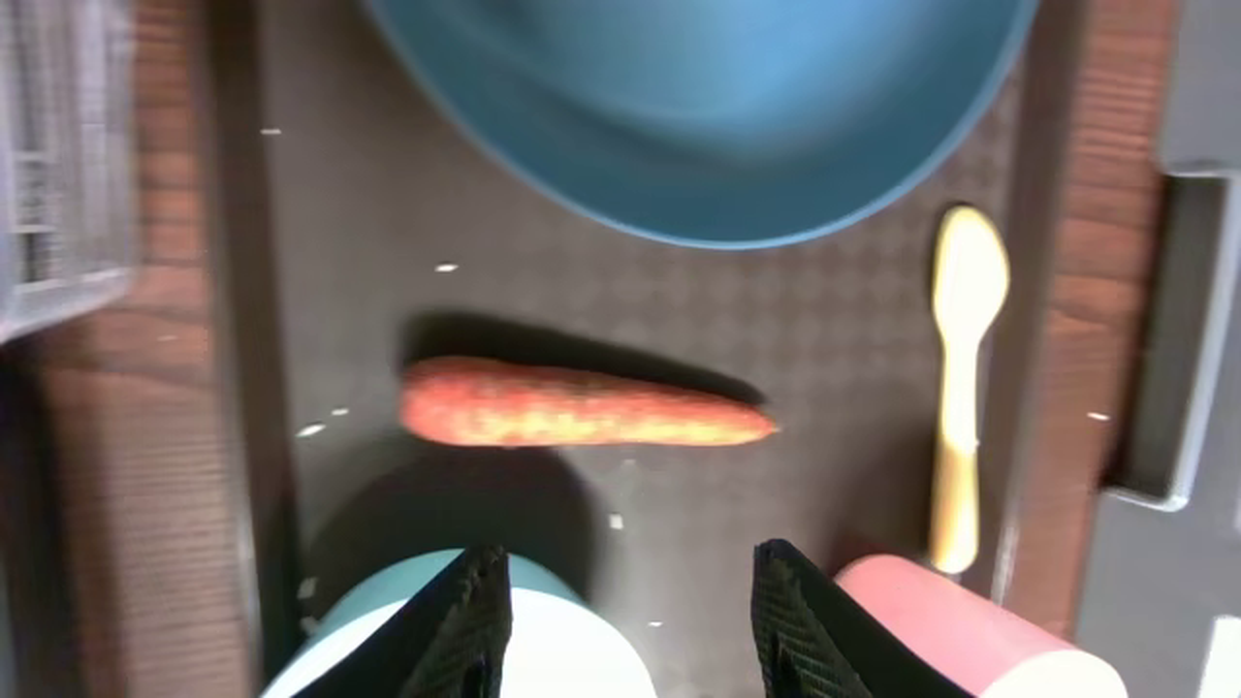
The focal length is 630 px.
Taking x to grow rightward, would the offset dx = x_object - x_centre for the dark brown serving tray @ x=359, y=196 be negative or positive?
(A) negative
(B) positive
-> A
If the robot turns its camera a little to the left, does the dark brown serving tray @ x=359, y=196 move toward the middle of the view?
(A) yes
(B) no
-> A
